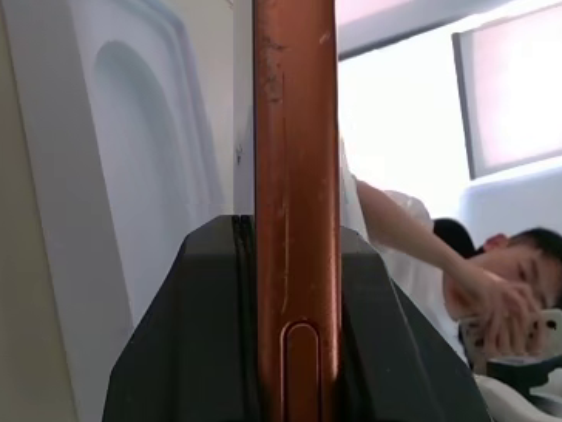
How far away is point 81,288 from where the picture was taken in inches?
6.60

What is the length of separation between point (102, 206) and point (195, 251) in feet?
0.373

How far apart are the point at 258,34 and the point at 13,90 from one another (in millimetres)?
117

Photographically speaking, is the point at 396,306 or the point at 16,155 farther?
the point at 16,155

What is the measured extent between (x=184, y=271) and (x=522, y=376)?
0.722ft

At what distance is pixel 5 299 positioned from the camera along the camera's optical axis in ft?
0.458

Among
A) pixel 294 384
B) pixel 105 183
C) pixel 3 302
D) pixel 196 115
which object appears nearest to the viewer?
pixel 294 384

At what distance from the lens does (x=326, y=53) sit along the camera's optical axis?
67 mm

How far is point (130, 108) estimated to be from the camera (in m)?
0.223

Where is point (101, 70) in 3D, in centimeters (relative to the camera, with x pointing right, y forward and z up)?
(-6.2, 20.6, 4.9)

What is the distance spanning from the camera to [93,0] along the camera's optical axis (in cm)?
21.2

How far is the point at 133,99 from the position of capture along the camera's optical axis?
228 millimetres

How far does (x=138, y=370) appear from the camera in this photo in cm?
6.4

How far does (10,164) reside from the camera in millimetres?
153

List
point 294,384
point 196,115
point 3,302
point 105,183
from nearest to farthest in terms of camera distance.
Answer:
point 294,384, point 3,302, point 105,183, point 196,115

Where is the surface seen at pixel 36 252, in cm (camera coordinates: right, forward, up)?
(-6.4, 15.5, -1.1)

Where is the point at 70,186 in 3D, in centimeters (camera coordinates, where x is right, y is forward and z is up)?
(-6.1, 17.2, 0.7)

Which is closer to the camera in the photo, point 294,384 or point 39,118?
point 294,384

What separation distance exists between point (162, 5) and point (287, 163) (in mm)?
235

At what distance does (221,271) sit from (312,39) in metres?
0.029

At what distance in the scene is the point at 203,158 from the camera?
0.932 ft

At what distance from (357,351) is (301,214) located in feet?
0.051

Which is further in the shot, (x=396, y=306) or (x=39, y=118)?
(x=39, y=118)
